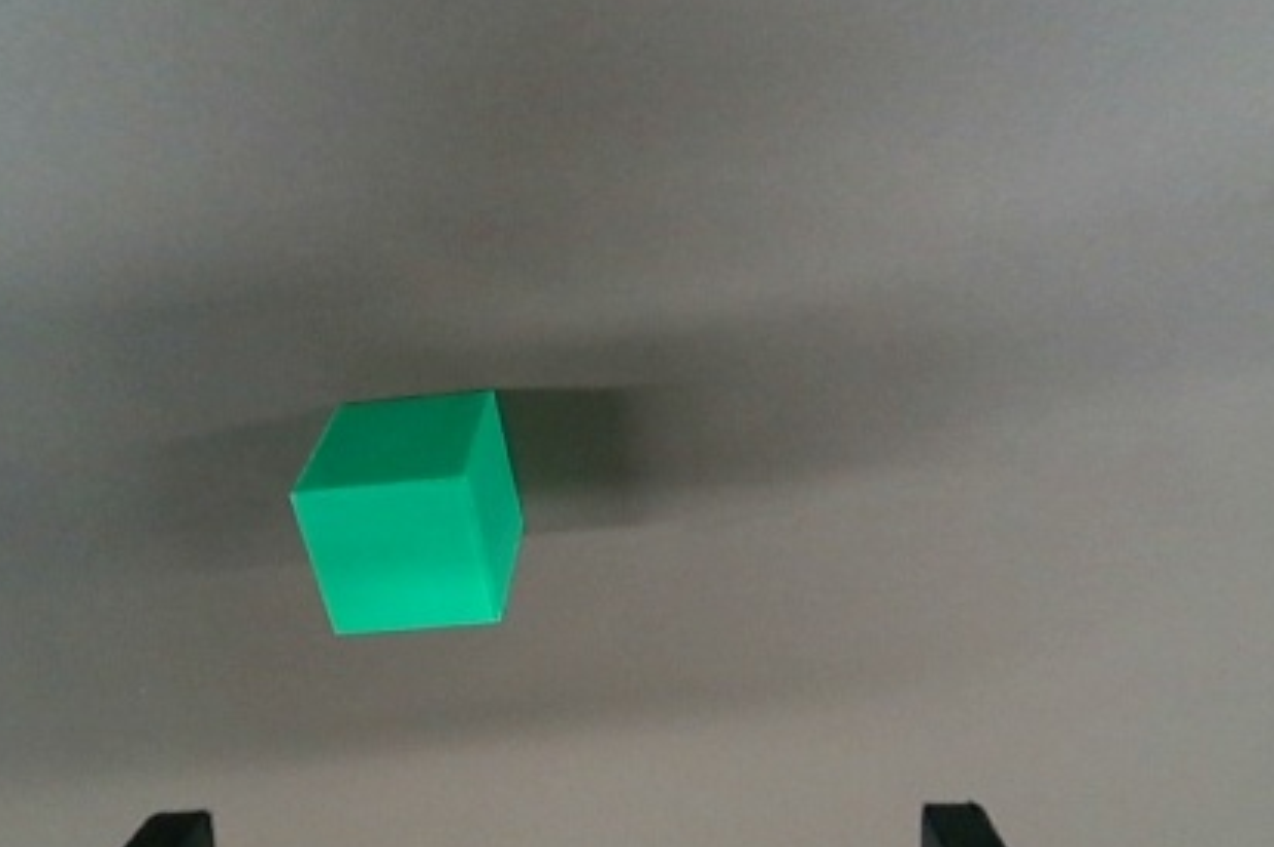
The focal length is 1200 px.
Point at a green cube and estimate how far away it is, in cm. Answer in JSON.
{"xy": [406, 499], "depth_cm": 23.3}
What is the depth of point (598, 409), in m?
0.260
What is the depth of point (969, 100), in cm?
22.5
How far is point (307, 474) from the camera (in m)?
0.238
